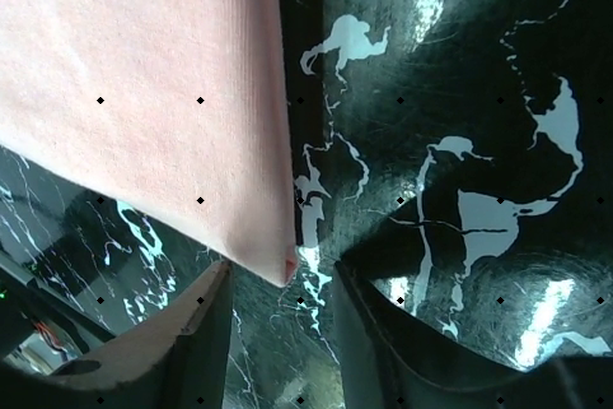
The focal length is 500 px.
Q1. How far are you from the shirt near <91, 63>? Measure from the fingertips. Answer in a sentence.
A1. The shirt near <91, 63> is located 7.7 cm from the end effector's fingertips.

